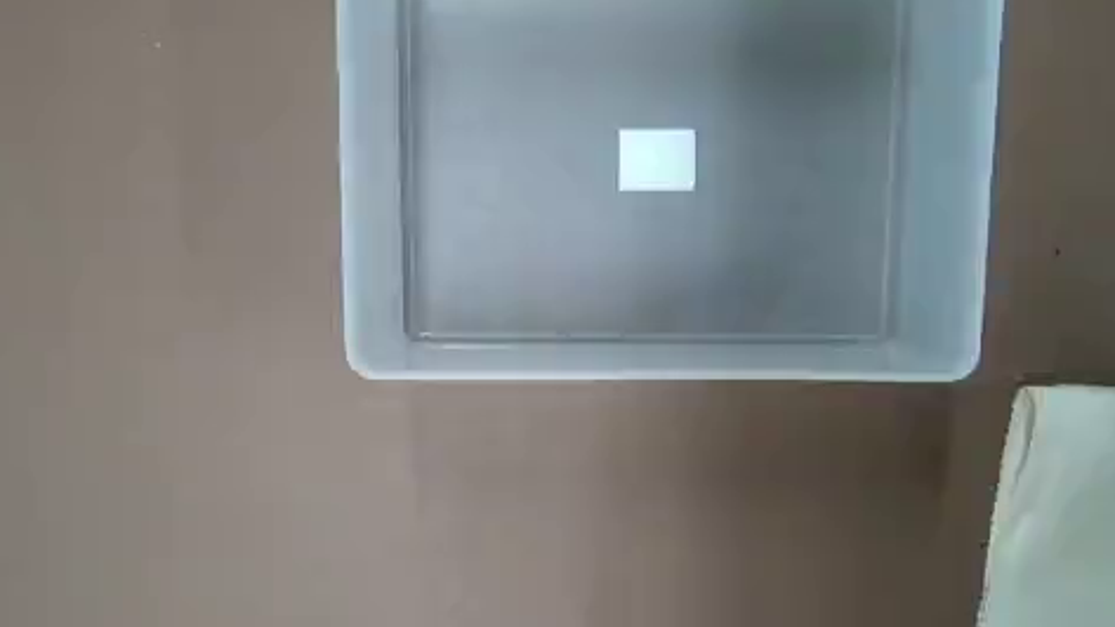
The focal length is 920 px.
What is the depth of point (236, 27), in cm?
54.1
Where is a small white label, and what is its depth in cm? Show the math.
Pixel: (658, 159)
Edges: (618, 160), (694, 160)
Apparent span = 694 - 618 = 76 px
Real span ≈ 4.5 cm
Distance from the camera = focal length * real span / apparent span = 920 * 4.5 / 76 = 54.5 cm
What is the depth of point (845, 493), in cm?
57.5
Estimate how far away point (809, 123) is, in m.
0.546
